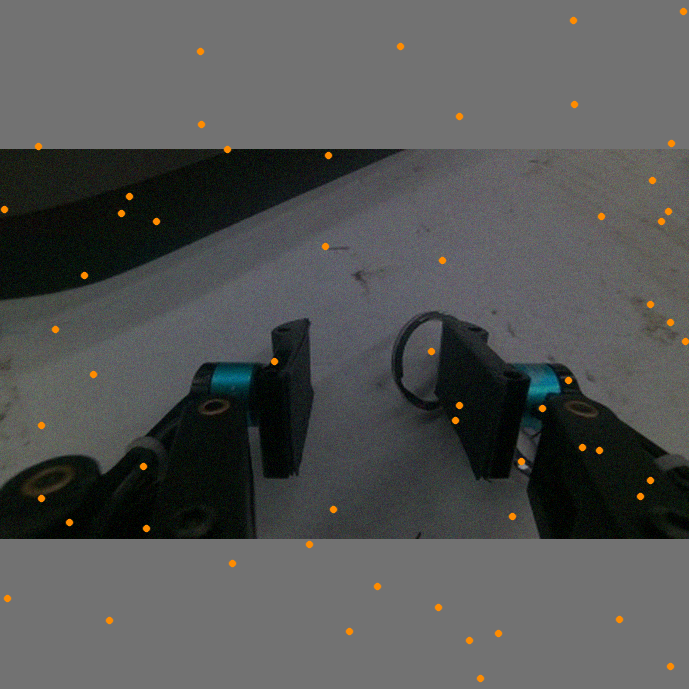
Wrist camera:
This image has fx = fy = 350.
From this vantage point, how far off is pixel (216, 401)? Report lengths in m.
0.07
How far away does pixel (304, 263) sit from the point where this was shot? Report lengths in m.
0.14
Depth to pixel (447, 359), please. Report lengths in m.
0.09
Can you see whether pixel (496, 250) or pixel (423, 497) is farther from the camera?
pixel (496, 250)
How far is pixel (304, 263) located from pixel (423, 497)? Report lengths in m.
0.09
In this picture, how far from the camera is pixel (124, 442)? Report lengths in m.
0.10
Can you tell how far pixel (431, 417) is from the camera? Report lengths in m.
0.11
